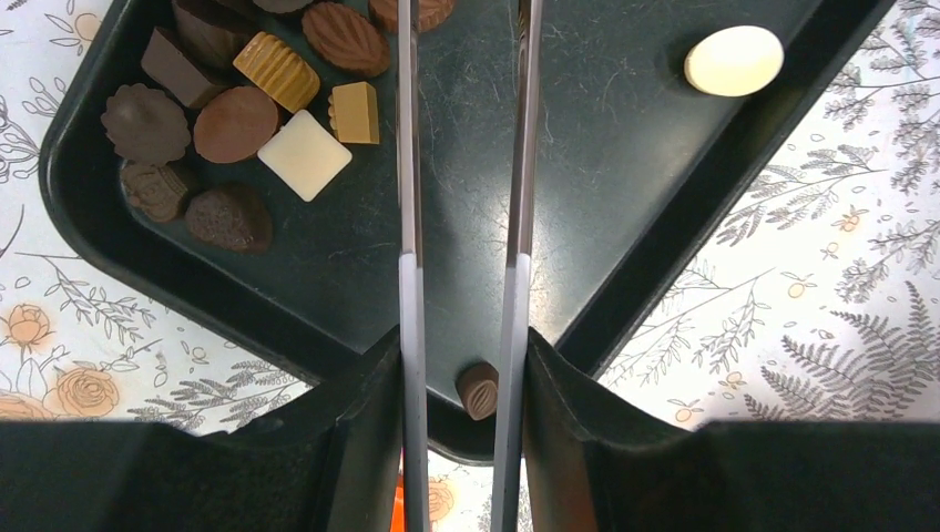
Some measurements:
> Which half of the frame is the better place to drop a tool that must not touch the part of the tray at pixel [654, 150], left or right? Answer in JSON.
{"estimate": "left"}
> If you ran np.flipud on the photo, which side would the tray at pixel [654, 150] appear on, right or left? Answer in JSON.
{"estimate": "right"}
